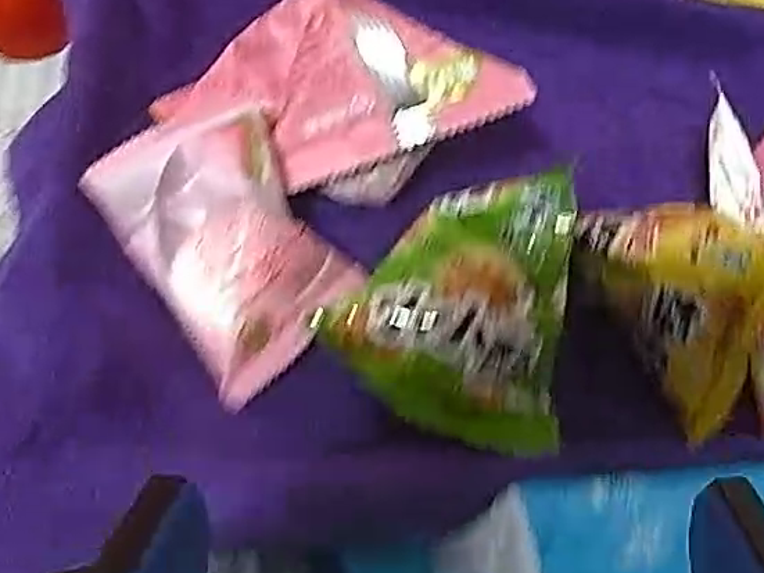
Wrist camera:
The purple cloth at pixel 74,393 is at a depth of 16.8 cm.
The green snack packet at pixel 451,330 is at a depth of 20.8 cm.
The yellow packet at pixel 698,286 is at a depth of 23.2 cm.
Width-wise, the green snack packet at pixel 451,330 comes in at 5.5 cm.
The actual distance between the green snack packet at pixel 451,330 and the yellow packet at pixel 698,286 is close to 7.4 cm.
